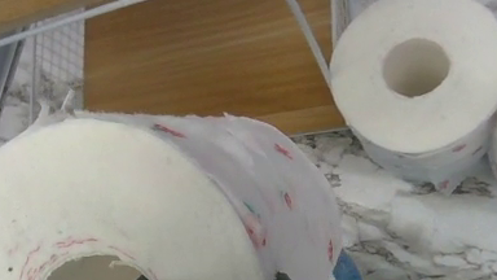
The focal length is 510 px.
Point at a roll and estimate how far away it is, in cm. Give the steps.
Position in the image: (422, 62)
Opposite edges: (333, 53), (496, 108)
Size in the image = √((496 − 333)² + (108 − 53)²) = 172 px
Real size ≈ 10.8 cm
Distance from the camera = focal length × real size ÷ size in the image = 510 × 10.8 ÷ 172 = 32.0 cm
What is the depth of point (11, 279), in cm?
14.6
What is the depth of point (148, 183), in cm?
12.5
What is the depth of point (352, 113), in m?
0.333
